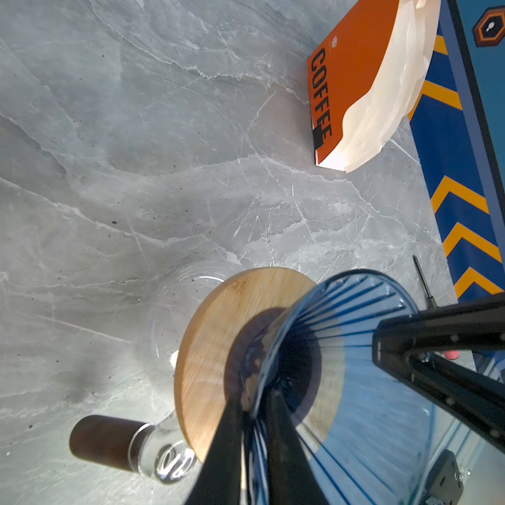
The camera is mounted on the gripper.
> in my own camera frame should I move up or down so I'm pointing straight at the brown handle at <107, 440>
down
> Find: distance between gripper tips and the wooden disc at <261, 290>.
~0.059 metres
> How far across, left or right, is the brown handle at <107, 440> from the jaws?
0.078 metres left
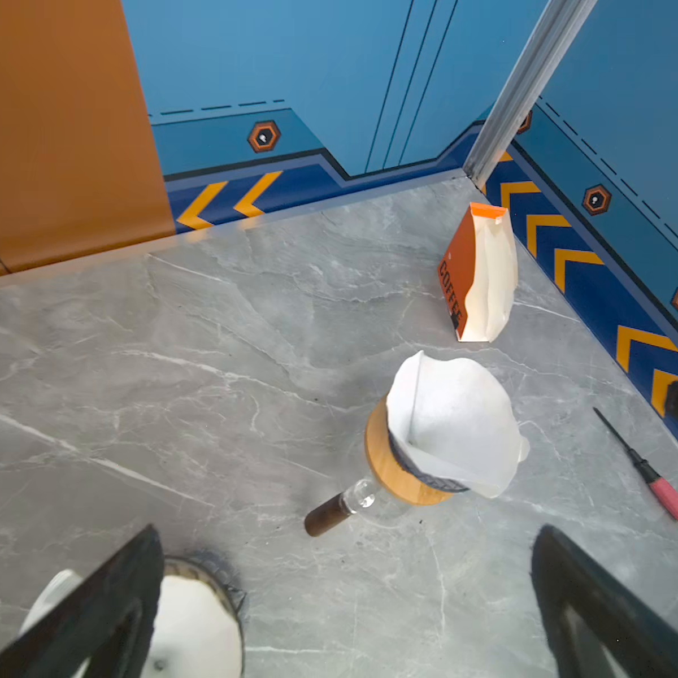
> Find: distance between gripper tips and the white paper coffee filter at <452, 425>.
~0.257 metres
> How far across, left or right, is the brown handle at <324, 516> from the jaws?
0.021 metres left
